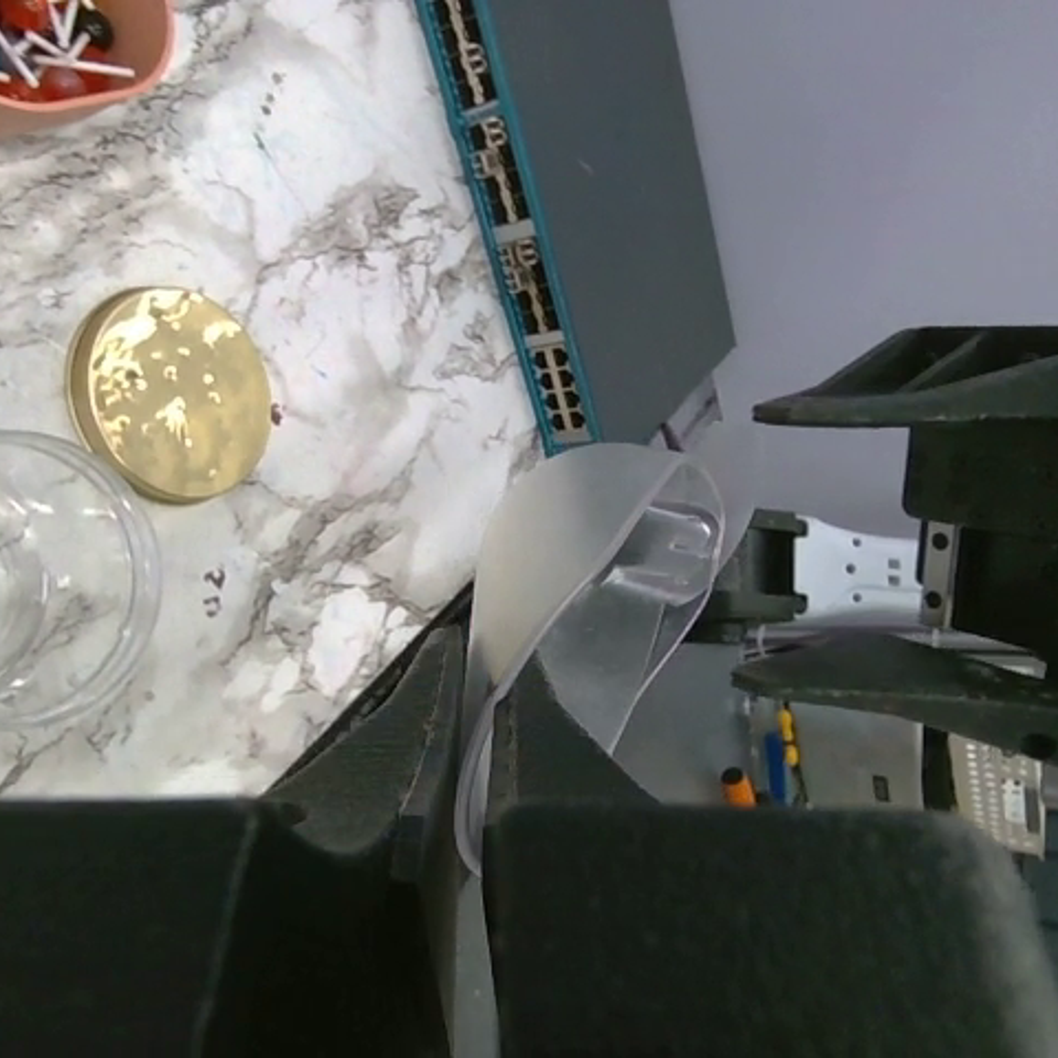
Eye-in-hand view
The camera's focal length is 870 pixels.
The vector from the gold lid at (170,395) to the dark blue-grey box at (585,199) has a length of 13 inches.
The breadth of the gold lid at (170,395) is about 3 inches.
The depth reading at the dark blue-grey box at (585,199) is 22 inches.
